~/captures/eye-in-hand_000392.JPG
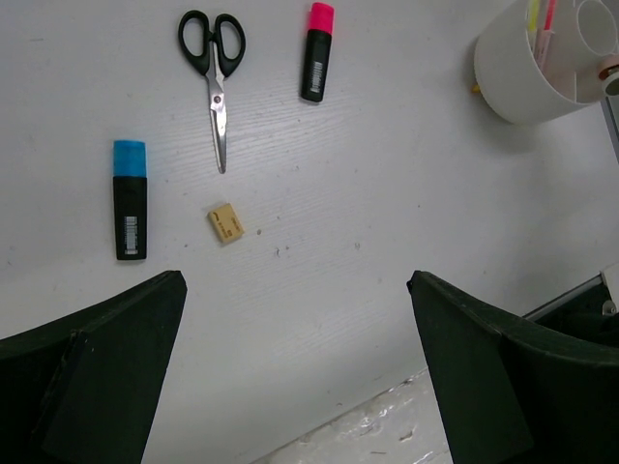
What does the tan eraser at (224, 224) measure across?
Roughly 24 mm
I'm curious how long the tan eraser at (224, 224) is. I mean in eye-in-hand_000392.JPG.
Roughly 36 mm
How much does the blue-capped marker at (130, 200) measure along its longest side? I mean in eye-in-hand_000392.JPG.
Roughly 104 mm
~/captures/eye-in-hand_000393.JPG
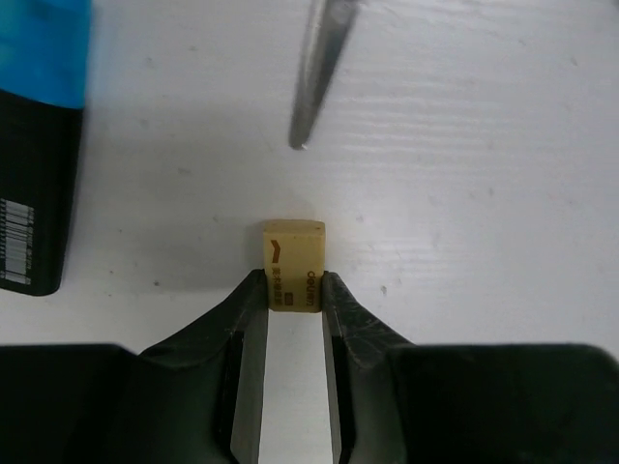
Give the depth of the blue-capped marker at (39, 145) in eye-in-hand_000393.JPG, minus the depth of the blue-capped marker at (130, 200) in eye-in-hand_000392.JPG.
-209 mm
